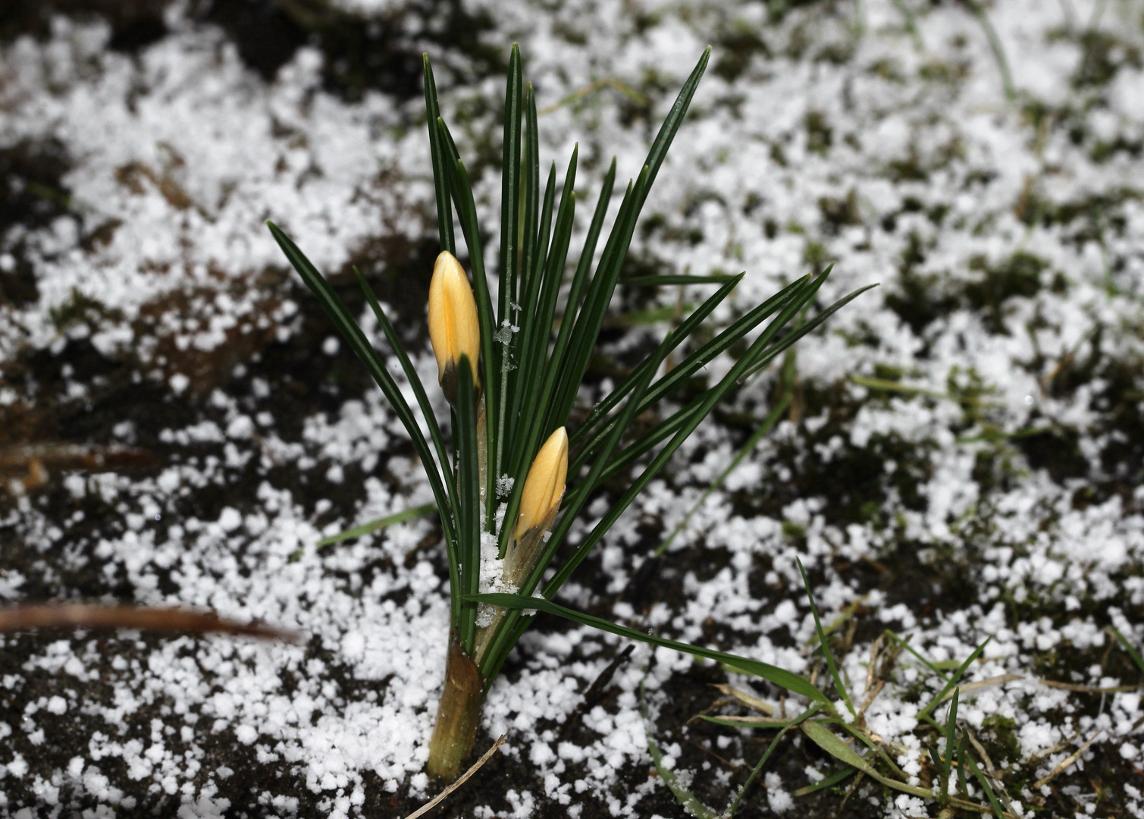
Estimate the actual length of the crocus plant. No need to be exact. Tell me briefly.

13cm.

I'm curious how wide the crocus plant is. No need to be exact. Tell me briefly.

Probably around 8cm.

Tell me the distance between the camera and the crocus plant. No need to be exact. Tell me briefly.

Maybe 21cm.

